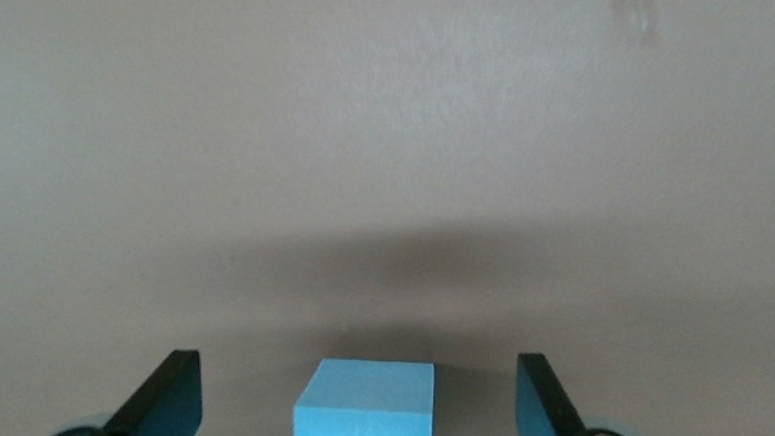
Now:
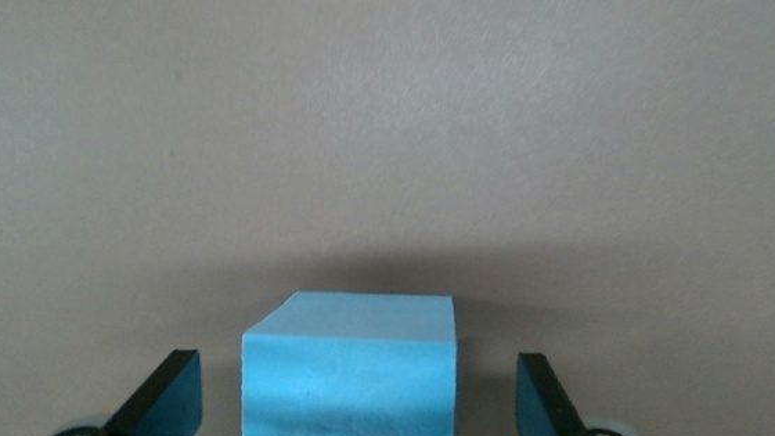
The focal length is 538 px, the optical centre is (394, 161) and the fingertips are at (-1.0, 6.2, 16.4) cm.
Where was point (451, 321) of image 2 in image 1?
[432, 389]
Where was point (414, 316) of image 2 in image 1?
[406, 385]
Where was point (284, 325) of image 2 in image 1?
[320, 397]
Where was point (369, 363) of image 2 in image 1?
[376, 426]
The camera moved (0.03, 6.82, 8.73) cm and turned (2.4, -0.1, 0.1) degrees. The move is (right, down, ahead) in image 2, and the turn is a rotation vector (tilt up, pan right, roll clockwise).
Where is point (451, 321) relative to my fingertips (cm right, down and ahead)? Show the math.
Match in image 1: (432, 389)
Lens distortion: small
Without the rotation = (432, 389) rotated by (-2.4, 0.1, -0.1) degrees = (434, 416)
Parallax in y = 416 - 321 = 95 px
Pixels from centre = 416 - 161 = 255 px
Depth = (focal length · move down - pixels from centre · move ahead) / parallax = (538 · 6.82 - 255 · 8.73) / 95 = (3669.16 - 2226.15) / 95 = 1443.01 / 95 = 15.2 cm
Right of the camera = (x - centre x) · depth / focal length = (451 - 394) · 15.2 / 538 = 1.6 cm
Down from the camera = (y - centre y) · depth / focal length = (321 - 161) · 15.2 / 538 = 4.5 cm
Offset = (right, down, depth) - fingertips = (1.6, 4.5, 15.2) - (-1.0, 6.2, 16.4) = (2.6, -1.7, -1.2) cm
Between the fingers? maybe
